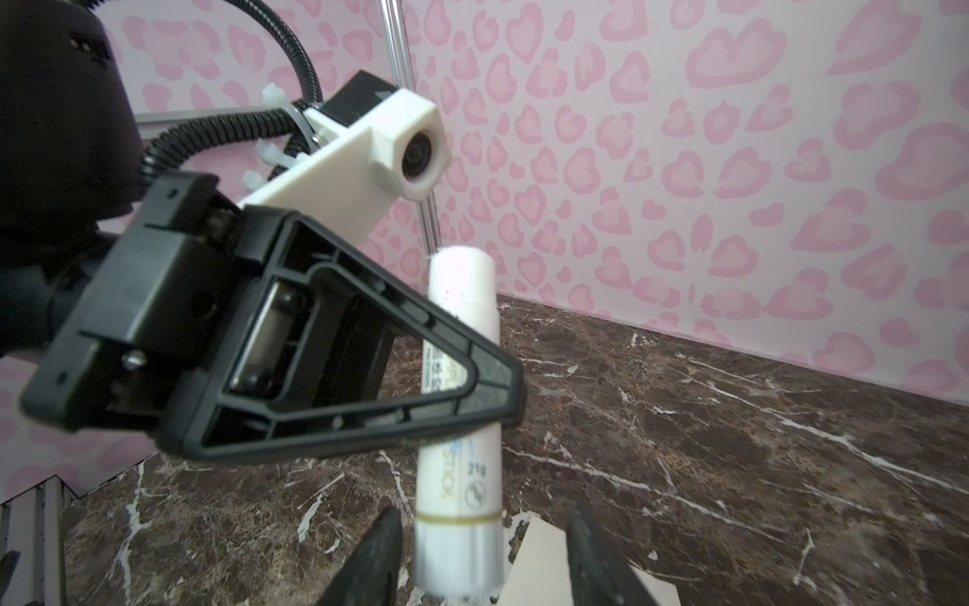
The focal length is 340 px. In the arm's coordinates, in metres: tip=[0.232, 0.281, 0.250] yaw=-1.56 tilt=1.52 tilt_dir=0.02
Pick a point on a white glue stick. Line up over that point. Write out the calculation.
White glue stick: at (459, 566)
Going straight down, the gripper lands at: (477, 497)
Offset right in the image ~ -0.004 m
Offset up in the image ~ -0.015 m
Image right, in the arm's axes = (cos(yaw), sin(yaw)) = (cos(-1.56), sin(-1.56)) = (0.011, -1.000)
Image up, in the arm's axes = (-sin(yaw), cos(yaw)) = (1.000, 0.011)
Move = offset right * image right + offset up * image up = -0.004 * (0.011, -1.000) + (-0.015) * (1.000, 0.011) = (-0.015, 0.004) m
Target = tip + move = (0.232, 0.281) + (-0.015, 0.004) = (0.217, 0.285) m
Length of the move = sqrt((-0.015)**2 + 0.004**2) = 0.016 m
Lined up before moving (within 0.02 m)? 0.016 < 0.02, so yes
